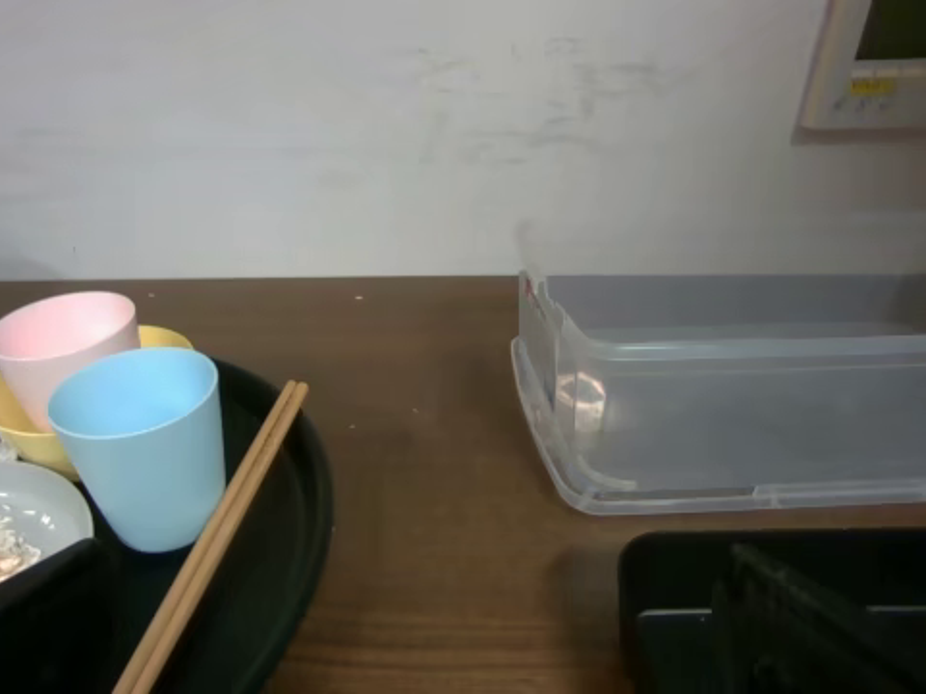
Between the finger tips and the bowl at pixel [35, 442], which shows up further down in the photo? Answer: The finger tips.
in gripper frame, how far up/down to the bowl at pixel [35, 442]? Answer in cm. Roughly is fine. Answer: Down 12 centimetres.
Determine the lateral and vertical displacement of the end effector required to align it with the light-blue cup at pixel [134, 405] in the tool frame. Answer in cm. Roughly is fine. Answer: Left 15 centimetres, then down 9 centimetres.
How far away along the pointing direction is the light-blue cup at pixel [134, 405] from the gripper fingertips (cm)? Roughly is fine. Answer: Around 21 centimetres.
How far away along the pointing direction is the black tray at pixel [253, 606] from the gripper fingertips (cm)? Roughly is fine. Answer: Around 14 centimetres.
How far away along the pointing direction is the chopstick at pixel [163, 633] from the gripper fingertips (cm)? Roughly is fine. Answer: Around 12 centimetres.
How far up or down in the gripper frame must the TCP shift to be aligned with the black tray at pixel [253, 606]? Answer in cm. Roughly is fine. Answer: Down 16 centimetres.
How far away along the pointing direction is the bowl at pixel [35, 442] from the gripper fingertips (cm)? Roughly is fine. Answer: Around 21 centimetres.
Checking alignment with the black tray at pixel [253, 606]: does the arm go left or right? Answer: Left.
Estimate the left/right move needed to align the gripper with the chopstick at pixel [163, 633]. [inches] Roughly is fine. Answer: Left 4 inches.
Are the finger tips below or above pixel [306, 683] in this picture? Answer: Above.
